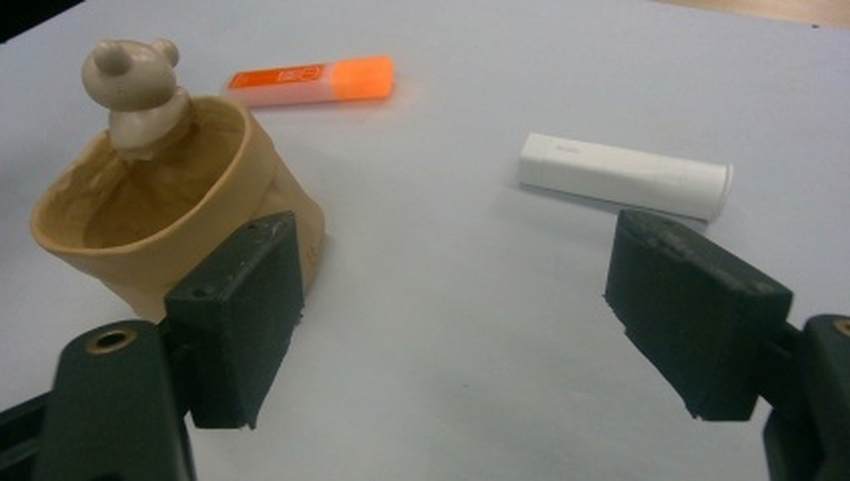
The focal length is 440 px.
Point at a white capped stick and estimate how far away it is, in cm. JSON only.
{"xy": [624, 175], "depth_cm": 19.3}
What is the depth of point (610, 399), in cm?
15.5
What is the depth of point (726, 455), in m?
0.141
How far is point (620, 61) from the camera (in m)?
0.275
